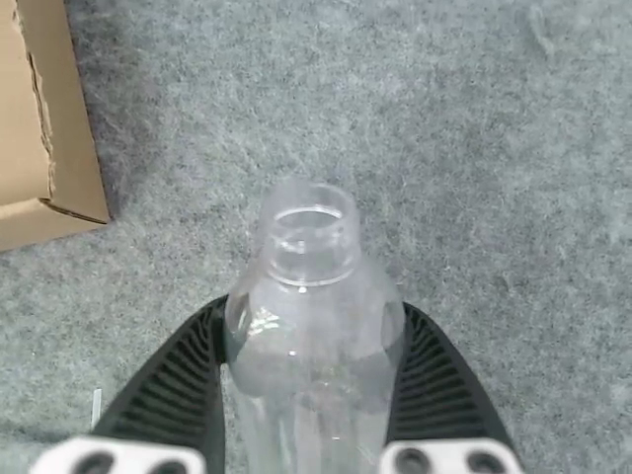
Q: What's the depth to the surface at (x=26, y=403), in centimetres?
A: 19.7 centimetres
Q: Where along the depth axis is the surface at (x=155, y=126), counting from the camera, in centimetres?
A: 21.0 centimetres
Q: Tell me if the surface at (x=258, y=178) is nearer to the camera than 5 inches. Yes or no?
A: no
